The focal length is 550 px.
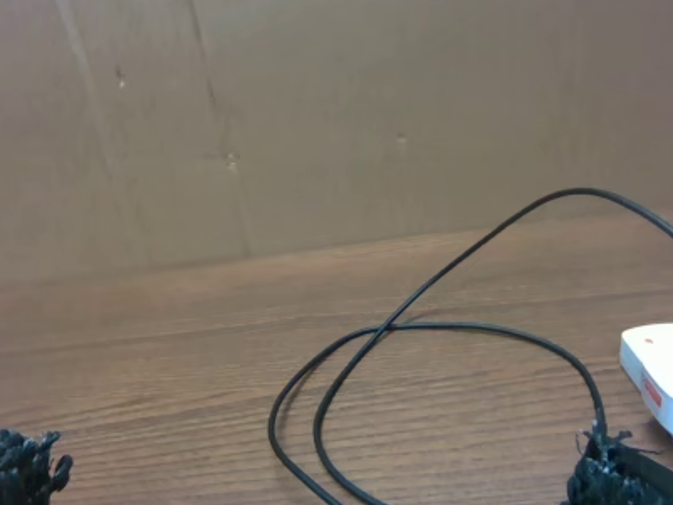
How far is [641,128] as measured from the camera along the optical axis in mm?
575

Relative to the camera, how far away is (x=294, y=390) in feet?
1.360

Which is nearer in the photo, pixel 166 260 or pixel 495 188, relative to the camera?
pixel 495 188

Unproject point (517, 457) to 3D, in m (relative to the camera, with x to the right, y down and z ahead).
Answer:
(0.107, 0.122, 0.324)

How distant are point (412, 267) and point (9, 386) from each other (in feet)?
1.314

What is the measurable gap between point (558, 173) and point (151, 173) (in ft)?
1.499

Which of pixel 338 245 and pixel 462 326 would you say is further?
pixel 338 245

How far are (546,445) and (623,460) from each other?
27.3 centimetres

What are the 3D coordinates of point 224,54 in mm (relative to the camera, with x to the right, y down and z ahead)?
(-119, -209, 574)

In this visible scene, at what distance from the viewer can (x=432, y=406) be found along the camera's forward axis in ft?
1.234

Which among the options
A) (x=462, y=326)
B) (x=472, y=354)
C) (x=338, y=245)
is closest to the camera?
(x=472, y=354)

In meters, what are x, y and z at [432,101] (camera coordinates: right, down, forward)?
(0.100, -0.159, 0.579)

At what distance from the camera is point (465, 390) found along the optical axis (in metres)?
0.385

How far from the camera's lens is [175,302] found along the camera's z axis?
58.2 centimetres

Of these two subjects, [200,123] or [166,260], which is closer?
[200,123]

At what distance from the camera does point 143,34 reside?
57.1 cm

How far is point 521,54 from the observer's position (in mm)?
554

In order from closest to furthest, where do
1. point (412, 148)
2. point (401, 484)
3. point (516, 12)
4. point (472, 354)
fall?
1. point (401, 484)
2. point (472, 354)
3. point (516, 12)
4. point (412, 148)

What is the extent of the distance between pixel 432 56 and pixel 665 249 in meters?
0.292

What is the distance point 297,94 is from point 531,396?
15.11 inches

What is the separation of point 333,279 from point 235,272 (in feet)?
0.407

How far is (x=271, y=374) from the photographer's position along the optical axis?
0.437 meters

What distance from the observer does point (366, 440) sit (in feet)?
1.165
